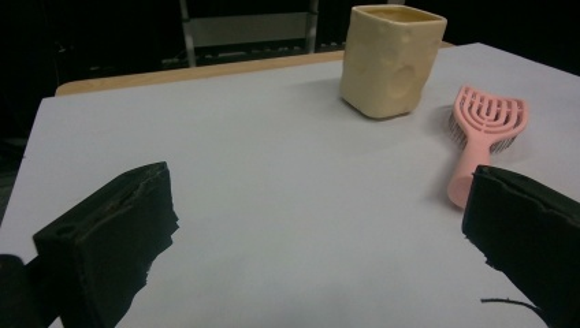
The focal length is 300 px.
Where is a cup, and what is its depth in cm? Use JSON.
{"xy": [396, 32], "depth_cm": 29.0}
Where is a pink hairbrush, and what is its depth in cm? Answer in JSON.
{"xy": [489, 119], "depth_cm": 31.5}
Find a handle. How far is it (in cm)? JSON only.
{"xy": [476, 152], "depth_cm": 26.7}
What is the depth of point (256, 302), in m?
0.179
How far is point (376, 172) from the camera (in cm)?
28.1
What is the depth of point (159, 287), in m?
0.183
